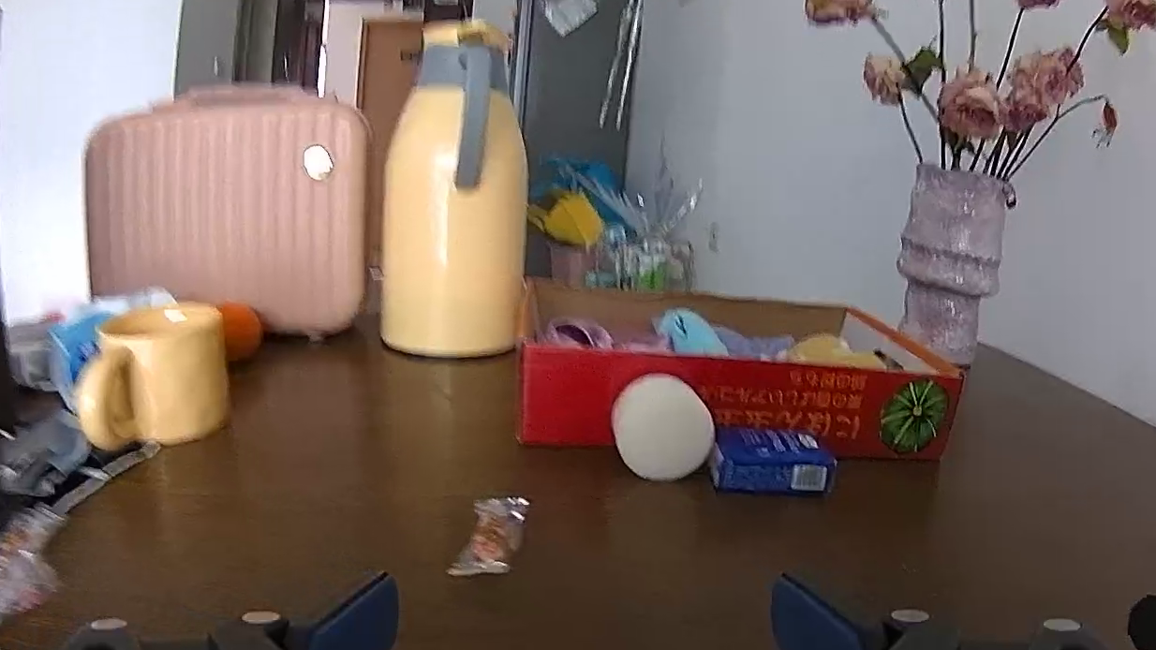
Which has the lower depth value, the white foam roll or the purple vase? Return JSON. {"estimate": "white foam roll"}
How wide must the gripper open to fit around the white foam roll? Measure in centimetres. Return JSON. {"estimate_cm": 6.3}
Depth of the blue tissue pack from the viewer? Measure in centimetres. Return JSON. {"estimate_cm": 42.4}
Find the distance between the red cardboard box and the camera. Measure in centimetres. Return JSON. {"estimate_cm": 47.7}
